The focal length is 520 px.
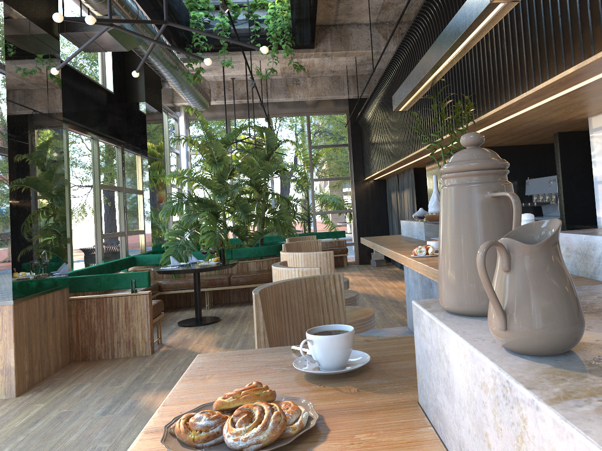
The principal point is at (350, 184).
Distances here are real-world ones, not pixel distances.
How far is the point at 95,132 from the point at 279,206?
5930mm

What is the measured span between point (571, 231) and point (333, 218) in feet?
35.6

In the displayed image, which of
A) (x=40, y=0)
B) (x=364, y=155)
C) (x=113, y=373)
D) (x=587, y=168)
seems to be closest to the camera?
(x=113, y=373)

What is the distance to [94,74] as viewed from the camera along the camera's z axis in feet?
23.8

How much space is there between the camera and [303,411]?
2.34ft

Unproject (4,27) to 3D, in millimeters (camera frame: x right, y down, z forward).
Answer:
(-2906, -1313, 4375)

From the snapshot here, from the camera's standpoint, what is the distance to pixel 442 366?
2.04 ft

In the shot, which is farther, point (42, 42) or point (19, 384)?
point (42, 42)

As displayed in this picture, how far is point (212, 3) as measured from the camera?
8653mm

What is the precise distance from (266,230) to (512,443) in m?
8.52

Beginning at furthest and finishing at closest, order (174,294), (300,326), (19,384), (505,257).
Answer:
(174,294) > (19,384) > (300,326) > (505,257)

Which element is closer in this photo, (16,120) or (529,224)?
(529,224)

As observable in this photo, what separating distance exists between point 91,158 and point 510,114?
5671 millimetres

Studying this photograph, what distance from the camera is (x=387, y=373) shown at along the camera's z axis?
3.02 ft

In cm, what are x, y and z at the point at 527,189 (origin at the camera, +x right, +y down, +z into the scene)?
(219, 8, 649)

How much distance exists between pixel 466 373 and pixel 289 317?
1.27 metres

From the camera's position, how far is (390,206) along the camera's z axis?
12188mm

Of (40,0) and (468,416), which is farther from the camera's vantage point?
(40,0)

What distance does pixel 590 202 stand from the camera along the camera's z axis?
559 centimetres

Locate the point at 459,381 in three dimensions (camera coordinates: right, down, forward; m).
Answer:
(0.12, 0.21, 0.55)

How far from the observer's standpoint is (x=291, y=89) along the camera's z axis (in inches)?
471

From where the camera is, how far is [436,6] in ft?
18.1

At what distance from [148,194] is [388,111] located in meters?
4.17
